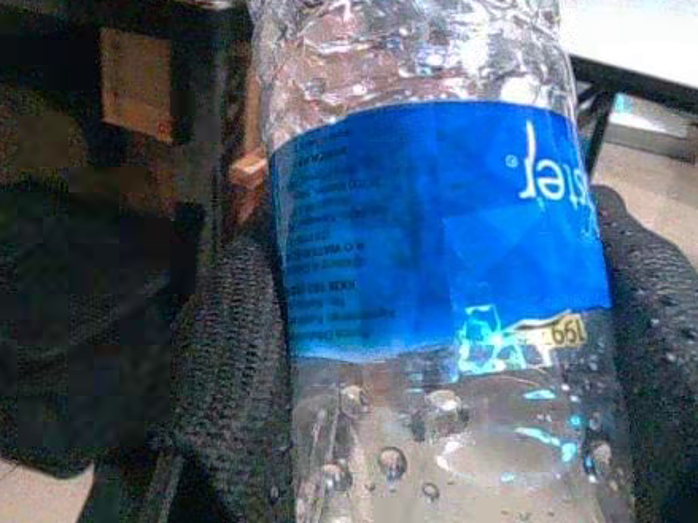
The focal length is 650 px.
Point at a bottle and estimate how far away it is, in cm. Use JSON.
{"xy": [457, 412], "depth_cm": 6.6}
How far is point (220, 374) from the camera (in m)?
0.063
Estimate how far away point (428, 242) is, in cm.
6.8
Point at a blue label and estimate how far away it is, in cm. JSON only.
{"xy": [434, 221], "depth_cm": 6.8}
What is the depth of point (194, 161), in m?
0.882
